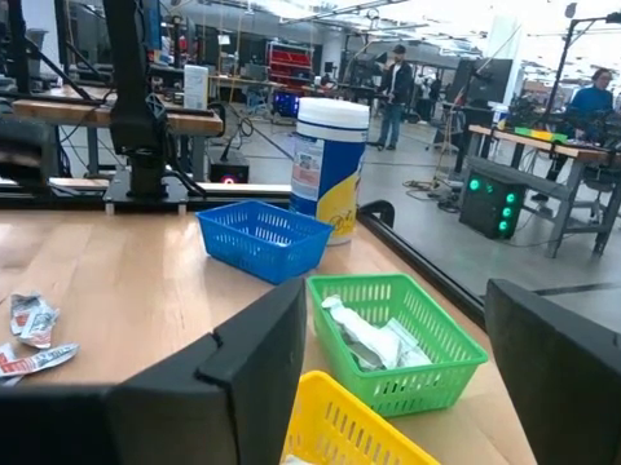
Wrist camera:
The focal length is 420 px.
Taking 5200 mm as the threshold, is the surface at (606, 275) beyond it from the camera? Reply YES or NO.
NO
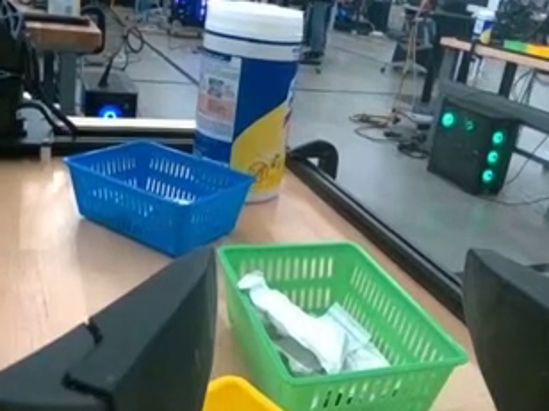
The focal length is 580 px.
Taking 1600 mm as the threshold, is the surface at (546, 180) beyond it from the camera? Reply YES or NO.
YES
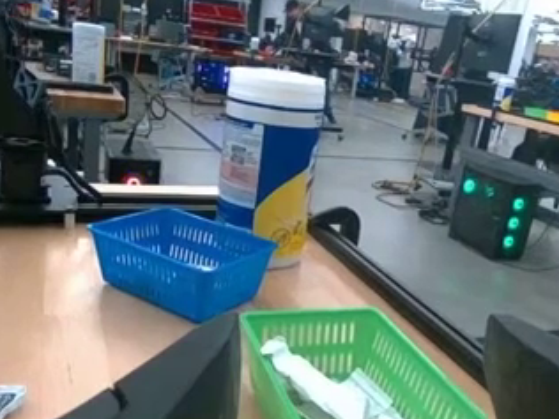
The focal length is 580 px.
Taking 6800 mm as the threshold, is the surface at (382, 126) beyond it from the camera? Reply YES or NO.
NO
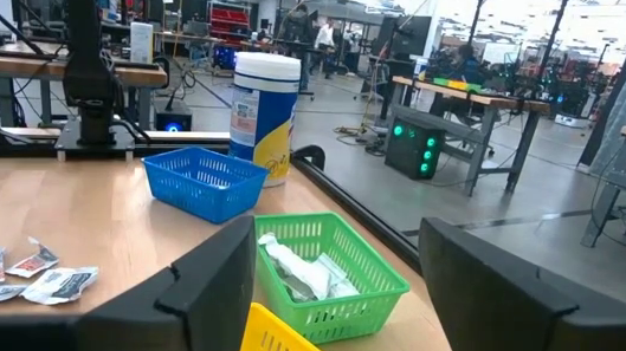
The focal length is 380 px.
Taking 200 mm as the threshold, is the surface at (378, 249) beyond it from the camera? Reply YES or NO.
YES
